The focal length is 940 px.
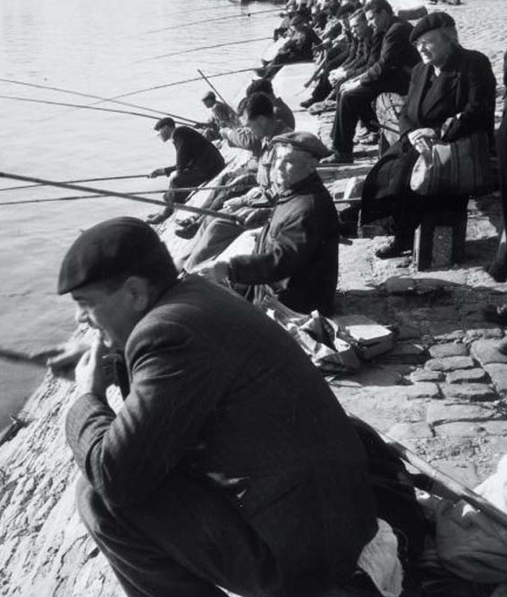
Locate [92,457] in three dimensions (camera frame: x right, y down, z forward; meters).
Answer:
(-0.39, 0.39, 2.29)

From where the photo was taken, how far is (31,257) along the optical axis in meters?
11.7

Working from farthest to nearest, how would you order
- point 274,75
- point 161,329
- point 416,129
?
point 274,75
point 416,129
point 161,329

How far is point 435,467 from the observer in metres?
3.48

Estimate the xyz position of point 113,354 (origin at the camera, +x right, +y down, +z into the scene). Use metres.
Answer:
(-0.38, 0.15, 2.57)

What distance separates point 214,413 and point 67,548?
6.26 feet

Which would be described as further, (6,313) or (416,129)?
(6,313)

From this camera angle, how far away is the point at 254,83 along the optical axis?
32.4 ft

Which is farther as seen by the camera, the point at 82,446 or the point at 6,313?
the point at 6,313

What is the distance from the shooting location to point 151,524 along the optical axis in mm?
2315

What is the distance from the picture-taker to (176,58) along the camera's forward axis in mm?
34253

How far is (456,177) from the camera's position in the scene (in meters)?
5.40

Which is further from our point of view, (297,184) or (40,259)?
(40,259)

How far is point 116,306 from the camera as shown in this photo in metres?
2.31

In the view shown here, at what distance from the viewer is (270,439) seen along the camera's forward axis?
221 centimetres

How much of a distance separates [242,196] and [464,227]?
2440 millimetres

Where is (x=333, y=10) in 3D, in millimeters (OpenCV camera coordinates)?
(2266, -8147, 26270)

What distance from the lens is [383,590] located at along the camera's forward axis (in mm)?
2688

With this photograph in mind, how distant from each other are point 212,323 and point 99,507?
0.57 m

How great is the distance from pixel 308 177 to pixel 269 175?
0.36 meters

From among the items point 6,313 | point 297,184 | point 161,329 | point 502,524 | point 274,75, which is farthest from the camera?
point 274,75

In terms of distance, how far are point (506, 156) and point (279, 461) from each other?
2.62 metres

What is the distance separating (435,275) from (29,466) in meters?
2.67
